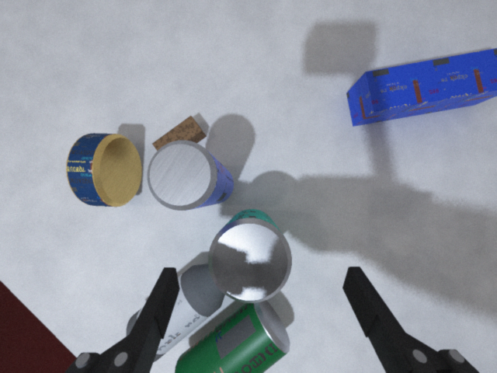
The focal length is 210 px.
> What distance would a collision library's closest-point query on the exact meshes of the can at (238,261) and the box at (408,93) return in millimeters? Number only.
166
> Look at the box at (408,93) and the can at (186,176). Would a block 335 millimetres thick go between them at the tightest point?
no
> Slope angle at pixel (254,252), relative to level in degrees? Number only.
0
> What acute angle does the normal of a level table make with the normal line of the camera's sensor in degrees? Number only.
3
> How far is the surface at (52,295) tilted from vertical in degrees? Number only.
90
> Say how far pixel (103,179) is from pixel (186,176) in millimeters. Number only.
121
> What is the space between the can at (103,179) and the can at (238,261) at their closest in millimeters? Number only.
124
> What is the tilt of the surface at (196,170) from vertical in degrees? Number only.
90
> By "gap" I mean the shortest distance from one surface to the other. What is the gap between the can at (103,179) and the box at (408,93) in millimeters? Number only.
287
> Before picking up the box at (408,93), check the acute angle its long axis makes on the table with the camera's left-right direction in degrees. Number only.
10
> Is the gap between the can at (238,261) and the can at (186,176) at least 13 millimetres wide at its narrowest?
yes
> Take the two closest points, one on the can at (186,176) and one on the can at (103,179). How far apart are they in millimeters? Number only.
74
